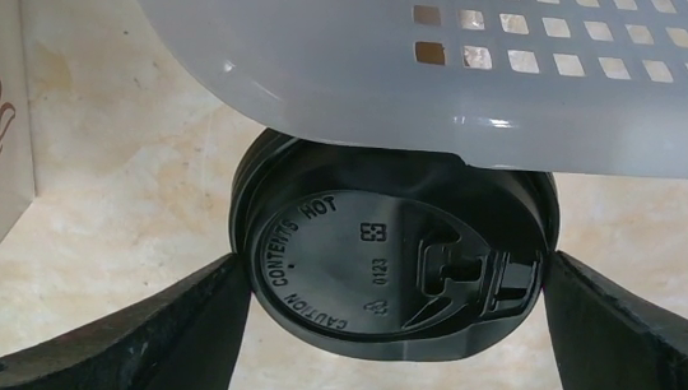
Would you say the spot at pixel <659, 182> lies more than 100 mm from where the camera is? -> Yep
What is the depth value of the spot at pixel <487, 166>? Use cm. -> That's 11.5 cm.
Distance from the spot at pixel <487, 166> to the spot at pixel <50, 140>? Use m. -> Close to 0.205 m.
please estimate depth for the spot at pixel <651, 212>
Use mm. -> 255 mm, roughly.
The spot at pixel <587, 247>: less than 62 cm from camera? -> Yep
